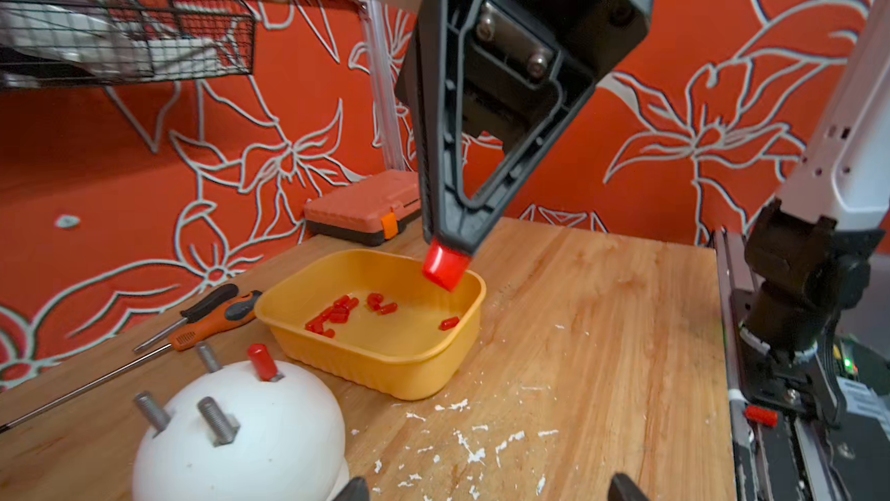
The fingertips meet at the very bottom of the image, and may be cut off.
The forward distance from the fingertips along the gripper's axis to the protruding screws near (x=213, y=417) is 0.075 meters.
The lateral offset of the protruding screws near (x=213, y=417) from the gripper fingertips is 0.145 meters left.
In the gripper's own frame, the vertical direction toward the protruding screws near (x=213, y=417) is down.
